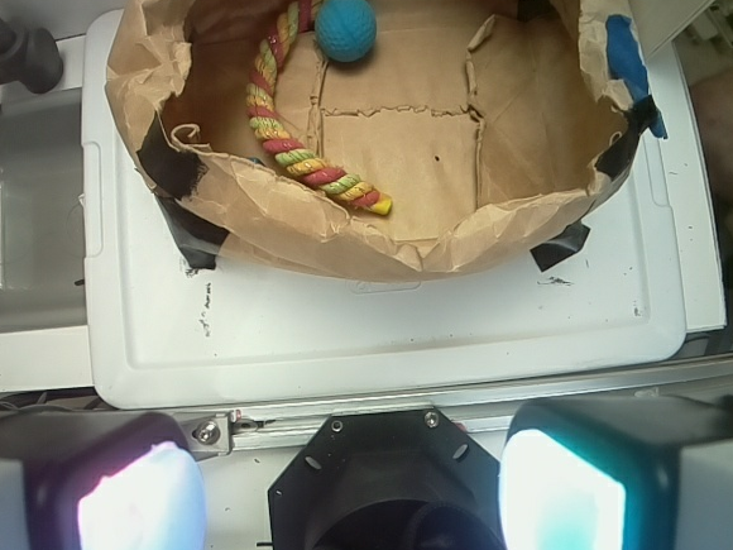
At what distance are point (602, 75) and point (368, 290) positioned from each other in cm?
17.4

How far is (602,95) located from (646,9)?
0.587 ft

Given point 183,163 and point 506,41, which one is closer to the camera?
point 183,163

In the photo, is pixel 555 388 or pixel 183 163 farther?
pixel 555 388

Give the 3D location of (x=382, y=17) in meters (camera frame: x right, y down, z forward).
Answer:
(0.012, -0.187, 0.302)

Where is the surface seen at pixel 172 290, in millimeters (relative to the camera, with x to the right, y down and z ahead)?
(-135, 10, 280)

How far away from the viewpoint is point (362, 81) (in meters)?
0.295

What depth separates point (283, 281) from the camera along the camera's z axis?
0.927 feet

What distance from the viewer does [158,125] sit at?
0.523 feet

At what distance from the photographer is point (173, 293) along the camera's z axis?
0.279 metres

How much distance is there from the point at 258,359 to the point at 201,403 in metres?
0.050

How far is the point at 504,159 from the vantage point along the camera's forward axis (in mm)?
291

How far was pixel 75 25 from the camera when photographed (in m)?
0.299

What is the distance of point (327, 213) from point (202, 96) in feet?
0.639

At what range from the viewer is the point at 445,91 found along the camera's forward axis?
0.974 feet

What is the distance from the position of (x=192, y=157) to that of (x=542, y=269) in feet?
0.760

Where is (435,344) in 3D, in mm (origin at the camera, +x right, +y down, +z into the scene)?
(46, 47, 282)

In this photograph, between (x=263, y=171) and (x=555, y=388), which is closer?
(x=263, y=171)

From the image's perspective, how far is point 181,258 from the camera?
0.923ft

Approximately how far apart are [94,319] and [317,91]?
22.4cm

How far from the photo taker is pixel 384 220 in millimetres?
285
